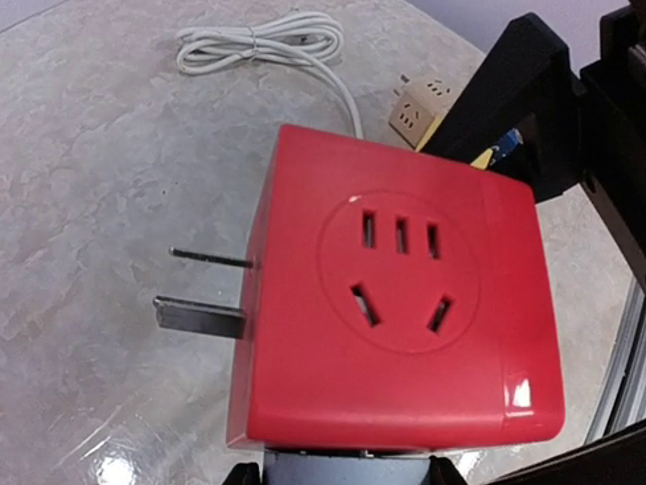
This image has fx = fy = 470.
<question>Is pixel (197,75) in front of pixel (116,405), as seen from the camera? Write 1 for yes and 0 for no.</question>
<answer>0</answer>
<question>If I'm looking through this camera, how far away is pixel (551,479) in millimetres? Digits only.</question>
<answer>80</answer>
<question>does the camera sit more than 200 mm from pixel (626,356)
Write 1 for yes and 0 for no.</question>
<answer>1</answer>
